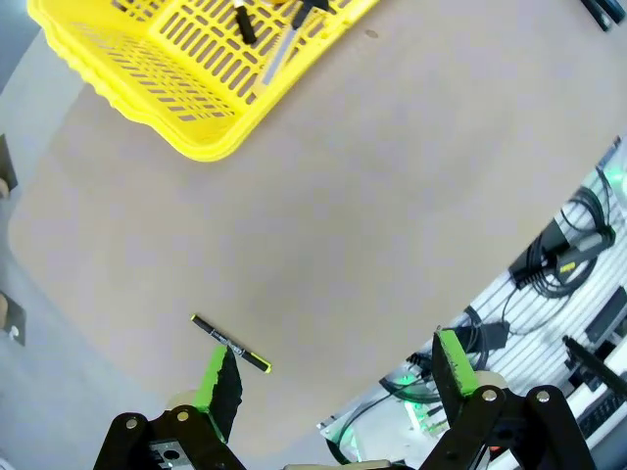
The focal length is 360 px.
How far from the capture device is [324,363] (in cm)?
48.4

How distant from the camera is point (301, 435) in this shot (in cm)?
52.3

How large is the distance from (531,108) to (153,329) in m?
0.617

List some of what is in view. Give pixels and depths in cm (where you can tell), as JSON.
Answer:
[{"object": "black marker", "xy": [243, 22], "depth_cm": 35.1}, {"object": "basket", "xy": [187, 79]}]

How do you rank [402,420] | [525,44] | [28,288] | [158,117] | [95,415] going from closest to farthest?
1. [158,117]
2. [525,44]
3. [402,420]
4. [28,288]
5. [95,415]

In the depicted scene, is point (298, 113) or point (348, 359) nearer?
point (298, 113)

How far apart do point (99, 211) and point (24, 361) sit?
2.040 m

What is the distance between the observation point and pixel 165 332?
1.549ft

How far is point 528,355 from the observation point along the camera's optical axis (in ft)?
2.160

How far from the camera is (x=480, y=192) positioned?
42.1 centimetres

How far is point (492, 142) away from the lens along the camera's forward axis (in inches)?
15.93

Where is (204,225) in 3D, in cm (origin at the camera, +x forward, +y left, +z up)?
(43.1, 13.6, 1.6)

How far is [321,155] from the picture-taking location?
0.410 metres

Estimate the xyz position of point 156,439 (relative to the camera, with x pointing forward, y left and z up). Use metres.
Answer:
(0.084, 0.045, -0.058)

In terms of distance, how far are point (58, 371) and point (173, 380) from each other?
5.705ft

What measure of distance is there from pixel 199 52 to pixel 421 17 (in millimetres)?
275

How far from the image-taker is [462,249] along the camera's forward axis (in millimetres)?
441

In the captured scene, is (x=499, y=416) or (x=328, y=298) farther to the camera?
(x=328, y=298)
